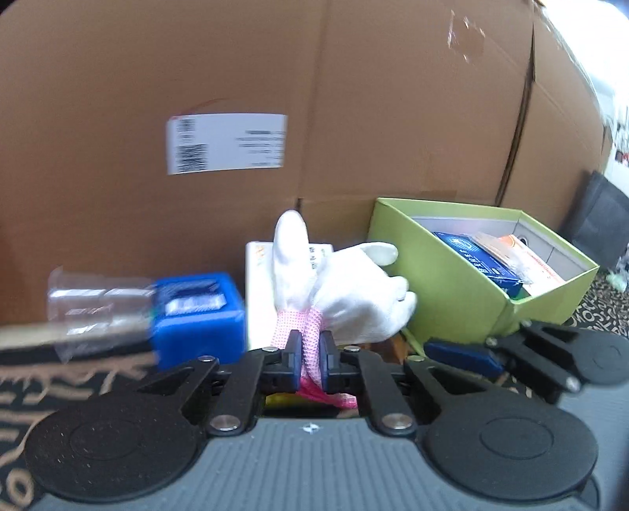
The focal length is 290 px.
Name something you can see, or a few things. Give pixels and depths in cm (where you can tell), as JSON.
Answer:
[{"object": "white box", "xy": [258, 291]}, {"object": "white work glove", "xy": [346, 291], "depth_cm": 14.8}, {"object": "big cardboard box wall", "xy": [275, 79], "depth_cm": 17.6}, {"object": "blue container", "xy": [197, 315], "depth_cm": 14.0}, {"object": "clear plastic cup", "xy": [94, 307]}, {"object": "green box", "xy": [452, 283], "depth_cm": 18.0}]

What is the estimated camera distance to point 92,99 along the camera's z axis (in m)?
0.128

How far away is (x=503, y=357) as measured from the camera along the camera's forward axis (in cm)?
13.3

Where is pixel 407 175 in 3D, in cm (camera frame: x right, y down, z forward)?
(9.8, -9.1, 27.2)

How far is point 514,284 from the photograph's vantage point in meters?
0.200

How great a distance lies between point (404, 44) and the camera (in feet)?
0.636

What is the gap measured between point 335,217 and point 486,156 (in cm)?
23.4

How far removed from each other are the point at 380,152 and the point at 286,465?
9.99 inches

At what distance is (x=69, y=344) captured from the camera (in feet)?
0.510

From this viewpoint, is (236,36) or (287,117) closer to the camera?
(236,36)

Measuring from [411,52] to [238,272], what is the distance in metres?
0.253

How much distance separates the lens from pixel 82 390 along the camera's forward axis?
131 millimetres

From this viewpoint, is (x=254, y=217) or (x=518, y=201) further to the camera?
(x=518, y=201)

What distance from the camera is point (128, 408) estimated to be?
5.6cm

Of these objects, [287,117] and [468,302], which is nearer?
[468,302]

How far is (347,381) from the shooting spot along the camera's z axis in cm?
9.7

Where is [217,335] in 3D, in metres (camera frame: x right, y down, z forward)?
(-0.048, 0.036, 0.145)

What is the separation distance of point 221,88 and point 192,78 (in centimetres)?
2.2
